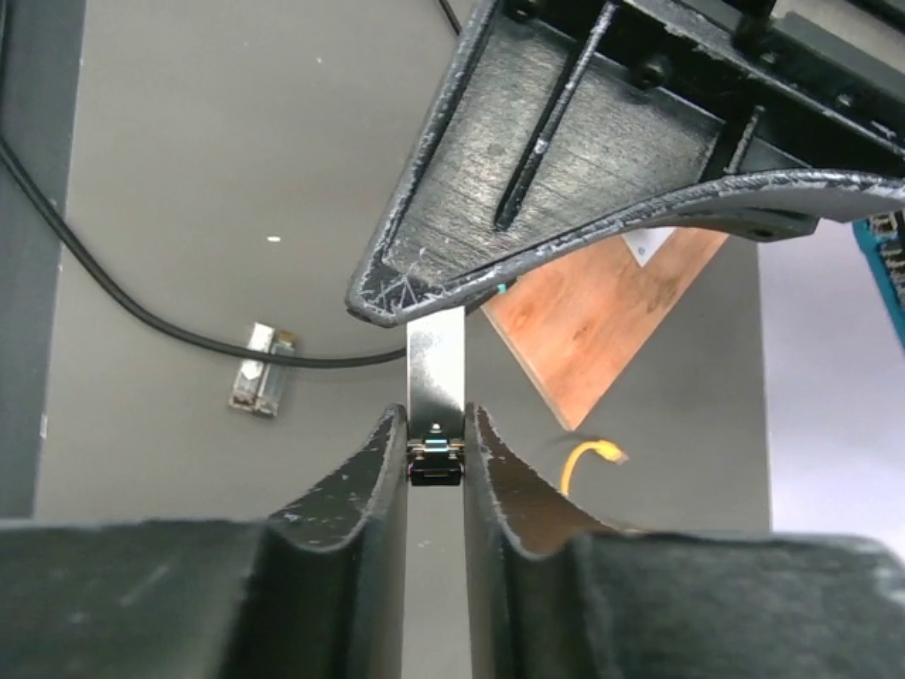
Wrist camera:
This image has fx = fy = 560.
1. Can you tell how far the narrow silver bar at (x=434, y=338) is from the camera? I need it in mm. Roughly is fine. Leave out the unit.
130
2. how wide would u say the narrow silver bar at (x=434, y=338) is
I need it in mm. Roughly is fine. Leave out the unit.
13
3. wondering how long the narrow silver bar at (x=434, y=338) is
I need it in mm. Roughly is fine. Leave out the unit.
28
